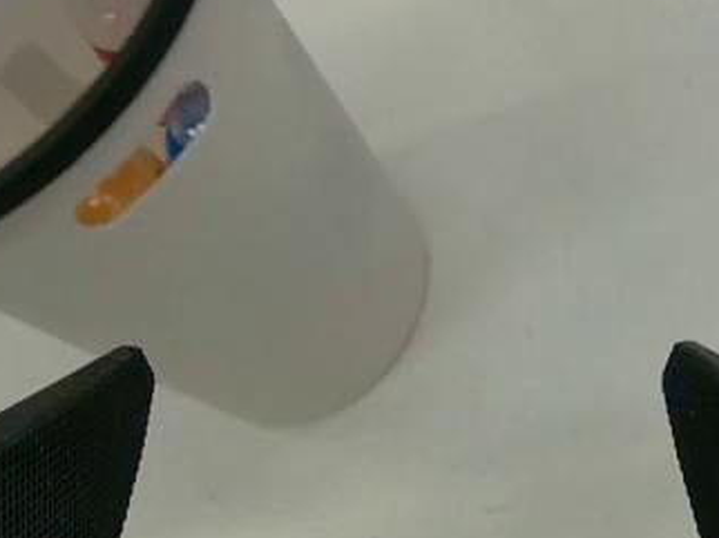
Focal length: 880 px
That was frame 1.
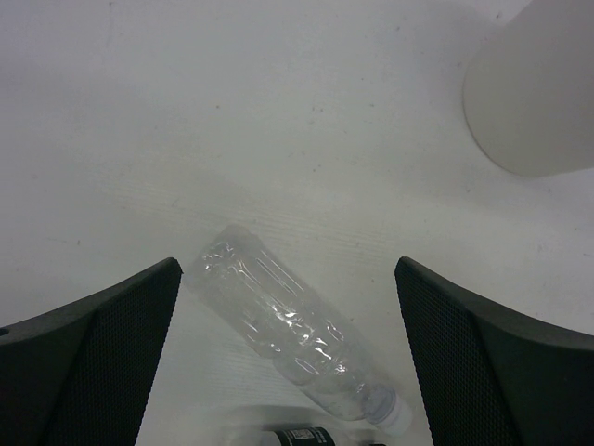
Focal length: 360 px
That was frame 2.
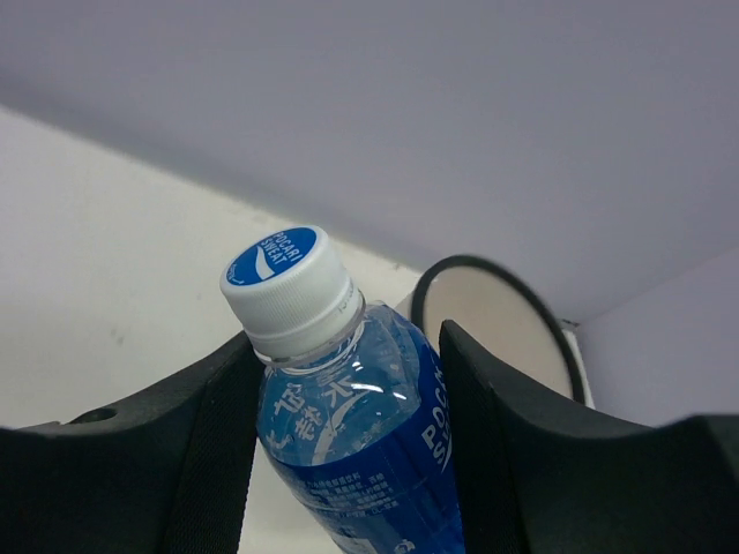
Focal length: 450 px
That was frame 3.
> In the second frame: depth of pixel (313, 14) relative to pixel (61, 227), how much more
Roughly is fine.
About 68mm
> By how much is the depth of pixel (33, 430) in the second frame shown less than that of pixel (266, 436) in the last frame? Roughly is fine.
53mm
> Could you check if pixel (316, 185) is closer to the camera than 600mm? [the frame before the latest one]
Yes
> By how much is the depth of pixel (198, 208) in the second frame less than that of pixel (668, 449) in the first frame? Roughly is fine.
83mm
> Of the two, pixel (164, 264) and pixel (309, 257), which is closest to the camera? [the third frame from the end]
Pixel (164, 264)
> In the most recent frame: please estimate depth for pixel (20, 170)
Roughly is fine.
About 497mm
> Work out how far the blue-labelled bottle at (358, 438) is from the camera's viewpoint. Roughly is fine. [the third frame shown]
About 109mm
